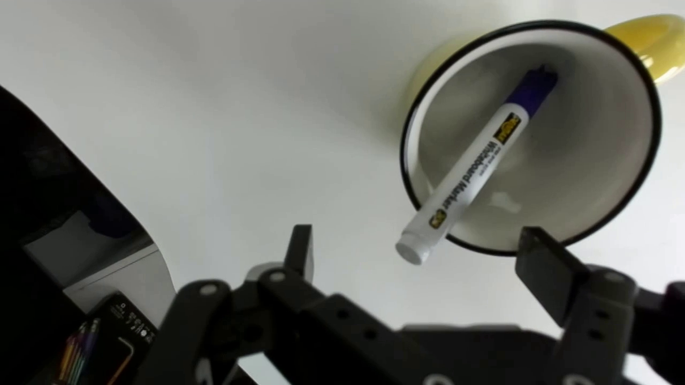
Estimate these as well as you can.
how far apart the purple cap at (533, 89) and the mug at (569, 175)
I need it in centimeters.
I'd say 4.7 cm.

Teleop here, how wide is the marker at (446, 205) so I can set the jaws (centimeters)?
I'd estimate 1.6 cm.

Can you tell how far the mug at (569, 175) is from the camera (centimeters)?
It's about 18.7 cm away.

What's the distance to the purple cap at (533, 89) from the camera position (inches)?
That's 7.8 in.

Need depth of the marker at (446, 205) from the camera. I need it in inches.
Close to 6.7 in.

